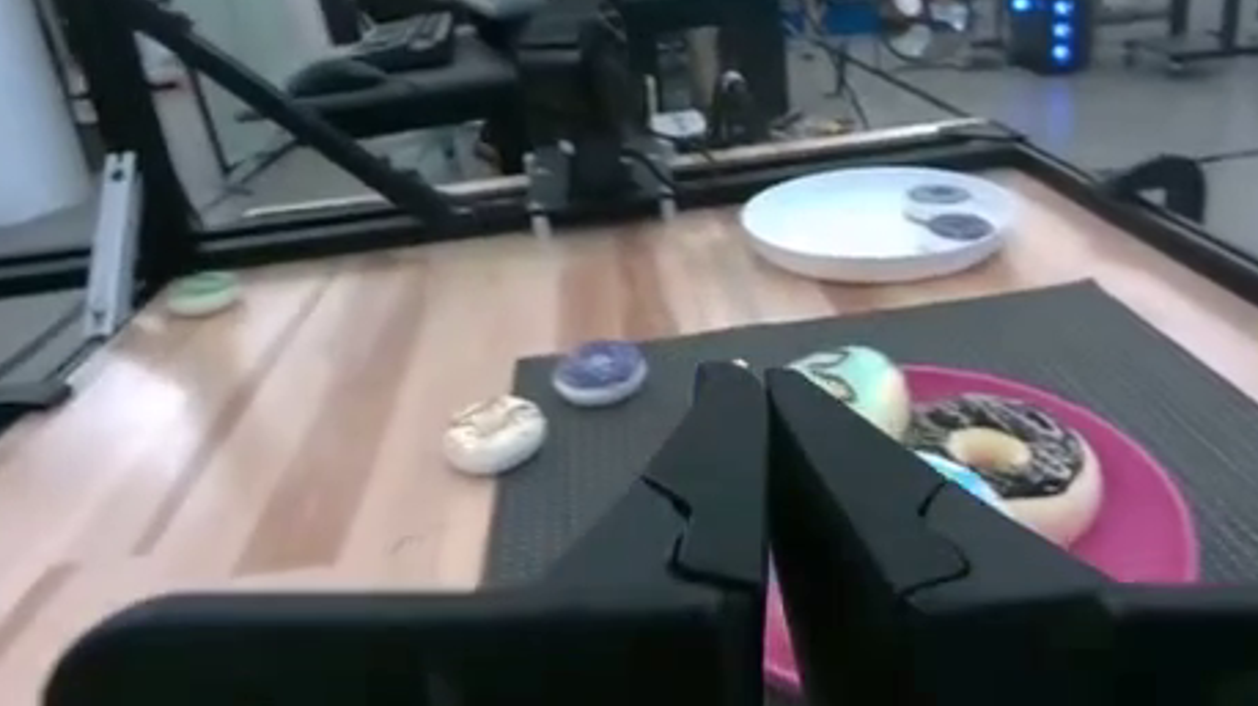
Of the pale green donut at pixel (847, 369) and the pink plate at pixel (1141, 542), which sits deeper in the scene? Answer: The pale green donut
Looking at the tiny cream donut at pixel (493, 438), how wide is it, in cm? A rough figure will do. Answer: 5 centimeters
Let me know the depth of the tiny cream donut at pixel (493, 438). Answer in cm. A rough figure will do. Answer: 42 centimeters
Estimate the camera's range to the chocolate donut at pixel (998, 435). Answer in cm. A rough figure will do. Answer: 36 centimeters
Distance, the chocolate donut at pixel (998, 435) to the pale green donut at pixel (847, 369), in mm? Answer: 65 millimeters
